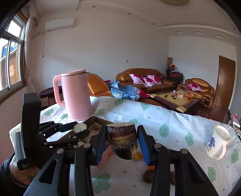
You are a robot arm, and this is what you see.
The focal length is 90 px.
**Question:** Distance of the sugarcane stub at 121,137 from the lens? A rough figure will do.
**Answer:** about 4 in

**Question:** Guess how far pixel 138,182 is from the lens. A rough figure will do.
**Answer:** about 7 in

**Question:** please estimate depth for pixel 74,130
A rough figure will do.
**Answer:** about 8 in

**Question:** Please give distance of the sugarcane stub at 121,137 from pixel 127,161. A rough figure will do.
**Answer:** about 7 in

